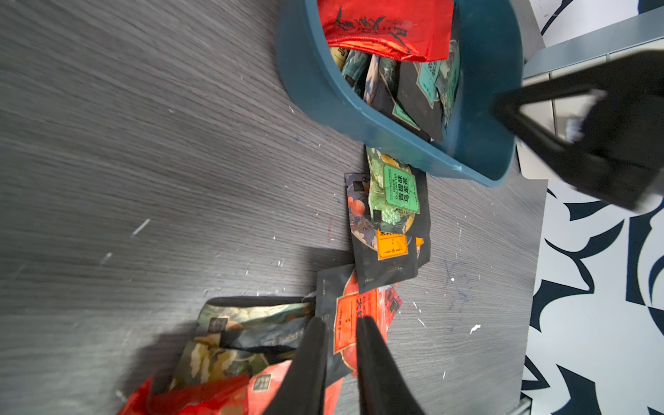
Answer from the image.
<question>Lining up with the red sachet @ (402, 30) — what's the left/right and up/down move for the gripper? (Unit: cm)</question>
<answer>right 4.2 centimetres, up 11.2 centimetres</answer>
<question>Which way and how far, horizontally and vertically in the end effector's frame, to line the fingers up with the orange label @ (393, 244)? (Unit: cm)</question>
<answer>right 5.0 centimetres, down 3.5 centimetres</answer>
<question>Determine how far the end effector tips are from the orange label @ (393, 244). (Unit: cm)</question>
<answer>approximately 11.9 centimetres</answer>
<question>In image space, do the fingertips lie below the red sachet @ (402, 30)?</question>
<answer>yes</answer>
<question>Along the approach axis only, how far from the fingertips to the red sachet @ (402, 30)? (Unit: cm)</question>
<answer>approximately 11.5 centimetres</answer>
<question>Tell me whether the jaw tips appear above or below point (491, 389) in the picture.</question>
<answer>above</answer>
